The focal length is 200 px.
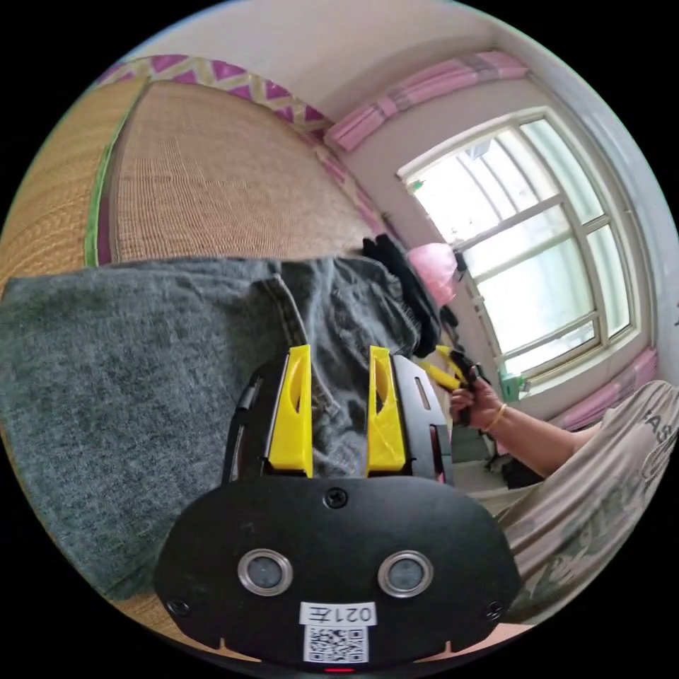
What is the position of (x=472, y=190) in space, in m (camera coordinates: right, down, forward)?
(1.069, -1.259, 1.129)

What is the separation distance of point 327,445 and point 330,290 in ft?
0.806

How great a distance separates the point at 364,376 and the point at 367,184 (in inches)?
70.60

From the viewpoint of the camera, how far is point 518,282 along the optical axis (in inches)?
48.14

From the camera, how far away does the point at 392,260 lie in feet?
1.920

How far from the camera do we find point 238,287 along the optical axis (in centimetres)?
20.8

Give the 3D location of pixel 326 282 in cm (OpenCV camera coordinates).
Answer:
(-2.7, -10.7, 33.7)

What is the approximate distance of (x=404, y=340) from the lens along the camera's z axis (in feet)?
1.567

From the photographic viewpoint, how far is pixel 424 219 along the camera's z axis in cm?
135.5

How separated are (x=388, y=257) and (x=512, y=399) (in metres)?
1.700

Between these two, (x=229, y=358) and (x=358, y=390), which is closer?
(x=229, y=358)

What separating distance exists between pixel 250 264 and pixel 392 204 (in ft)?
5.411

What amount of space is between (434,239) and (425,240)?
0.252 ft

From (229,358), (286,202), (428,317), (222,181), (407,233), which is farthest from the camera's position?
(407,233)

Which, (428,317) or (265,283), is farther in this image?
(428,317)

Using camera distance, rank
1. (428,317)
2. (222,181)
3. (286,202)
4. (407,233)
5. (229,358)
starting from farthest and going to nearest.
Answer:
(407,233) > (428,317) > (286,202) > (222,181) > (229,358)

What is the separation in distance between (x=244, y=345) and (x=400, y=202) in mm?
1748

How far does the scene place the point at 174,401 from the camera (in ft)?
0.393

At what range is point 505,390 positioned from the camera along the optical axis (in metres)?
1.356

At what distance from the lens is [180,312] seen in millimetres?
147

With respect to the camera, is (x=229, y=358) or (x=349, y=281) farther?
(x=349, y=281)

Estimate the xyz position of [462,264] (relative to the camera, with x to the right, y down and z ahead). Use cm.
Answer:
(95.2, -63.8, 134.9)

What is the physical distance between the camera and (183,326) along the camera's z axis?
0.146 meters
